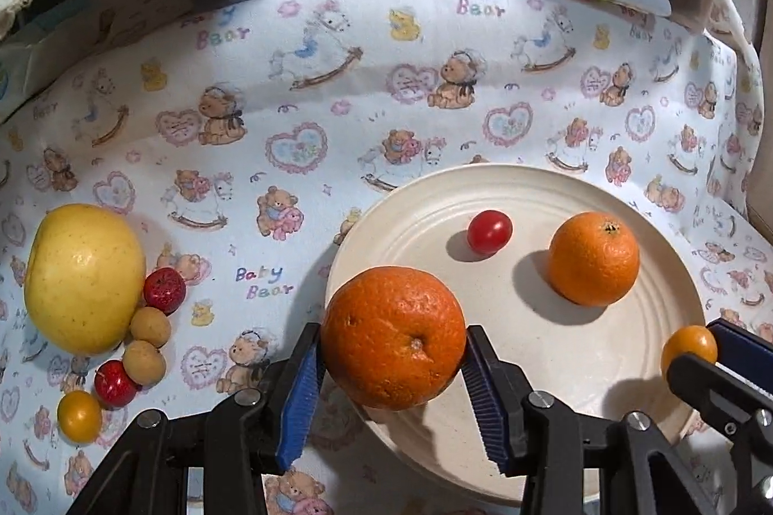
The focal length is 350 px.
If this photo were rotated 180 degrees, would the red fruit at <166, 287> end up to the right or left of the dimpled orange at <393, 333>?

right

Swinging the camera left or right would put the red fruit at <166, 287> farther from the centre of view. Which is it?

right

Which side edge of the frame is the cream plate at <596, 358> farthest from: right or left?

left

